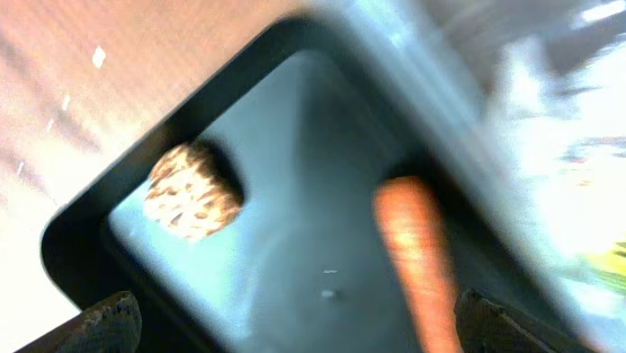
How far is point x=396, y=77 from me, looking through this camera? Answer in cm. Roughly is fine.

21 centimetres

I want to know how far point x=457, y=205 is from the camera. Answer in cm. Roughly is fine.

22 centimetres

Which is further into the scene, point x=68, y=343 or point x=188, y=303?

point x=188, y=303

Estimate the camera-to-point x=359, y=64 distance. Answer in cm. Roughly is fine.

21 centimetres

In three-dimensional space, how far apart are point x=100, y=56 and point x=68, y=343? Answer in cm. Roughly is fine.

18 centimetres

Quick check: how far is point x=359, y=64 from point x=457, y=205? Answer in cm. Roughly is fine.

10 centimetres

